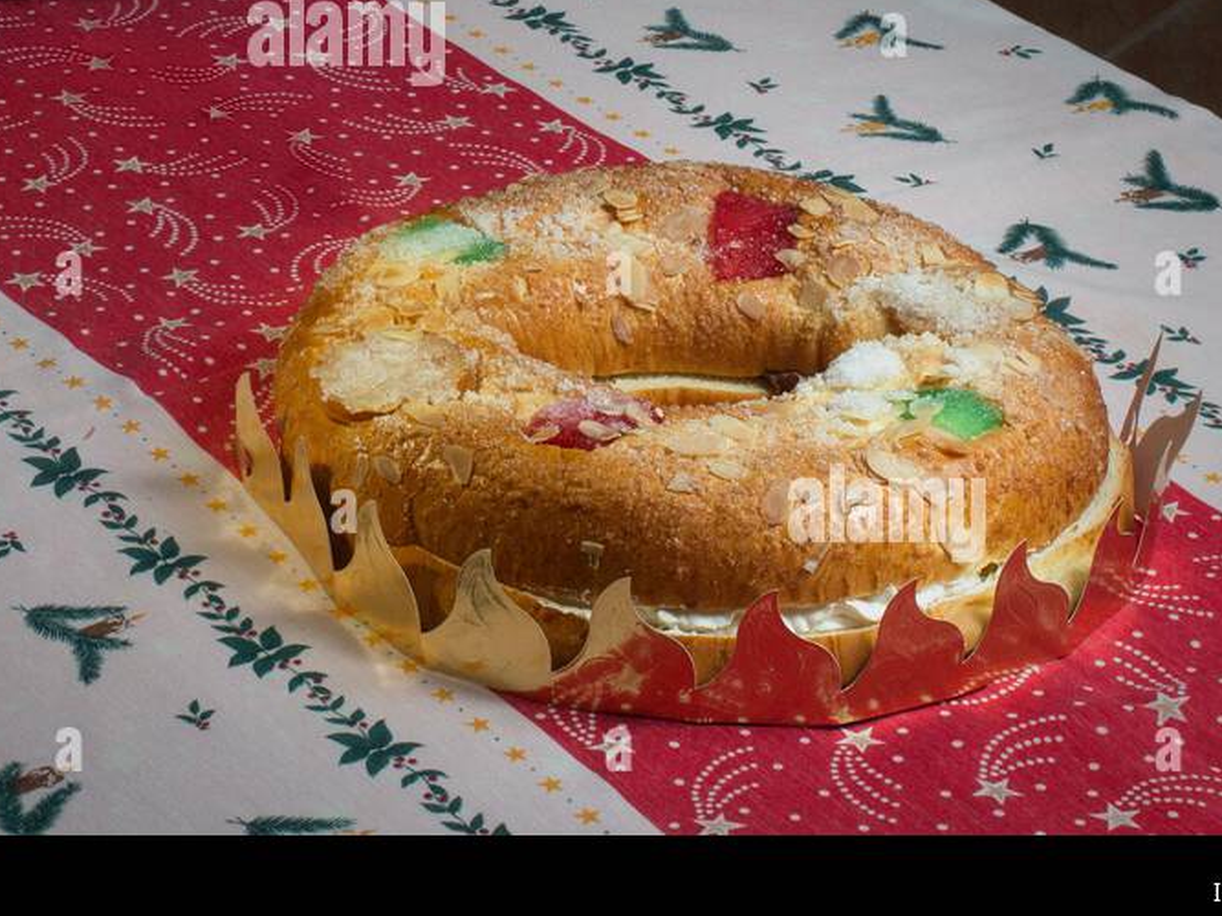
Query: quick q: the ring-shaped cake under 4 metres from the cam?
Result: Yes.
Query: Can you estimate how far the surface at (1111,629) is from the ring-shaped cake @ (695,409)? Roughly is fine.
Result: 0.2 metres.
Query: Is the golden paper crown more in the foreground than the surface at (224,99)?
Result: Yes.
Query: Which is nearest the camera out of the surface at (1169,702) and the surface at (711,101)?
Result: The surface at (1169,702).
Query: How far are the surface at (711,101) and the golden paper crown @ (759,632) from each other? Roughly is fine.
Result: 0.4 metres.
